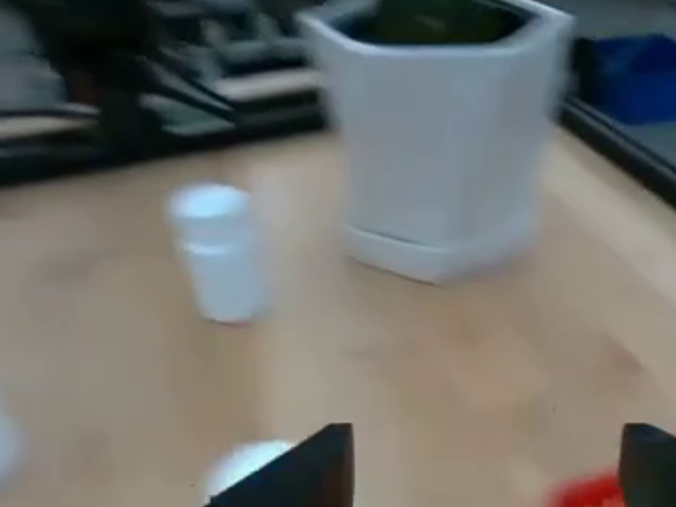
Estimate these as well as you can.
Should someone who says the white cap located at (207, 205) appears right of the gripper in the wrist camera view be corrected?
yes

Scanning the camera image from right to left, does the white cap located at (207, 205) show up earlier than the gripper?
no

